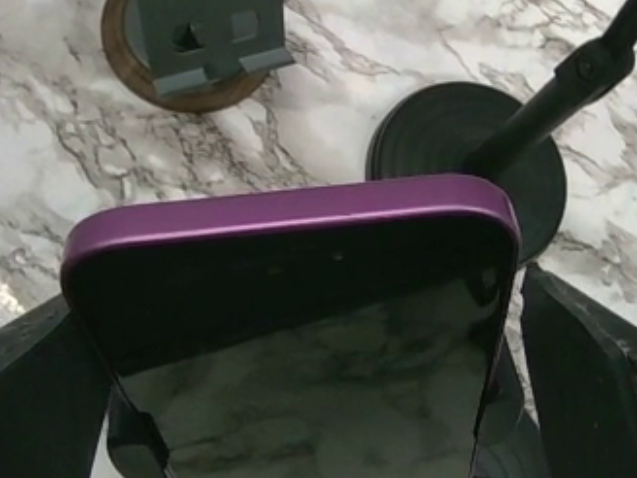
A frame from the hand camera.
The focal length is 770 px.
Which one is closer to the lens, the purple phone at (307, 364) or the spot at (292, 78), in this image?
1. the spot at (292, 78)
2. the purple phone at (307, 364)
2.

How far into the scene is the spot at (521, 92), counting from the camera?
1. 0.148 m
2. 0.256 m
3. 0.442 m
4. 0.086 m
3.

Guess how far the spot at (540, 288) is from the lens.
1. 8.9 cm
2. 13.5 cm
2.

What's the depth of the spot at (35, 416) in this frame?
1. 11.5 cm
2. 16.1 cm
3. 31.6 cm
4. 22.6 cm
1.

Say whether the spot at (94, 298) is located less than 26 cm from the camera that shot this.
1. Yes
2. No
1.

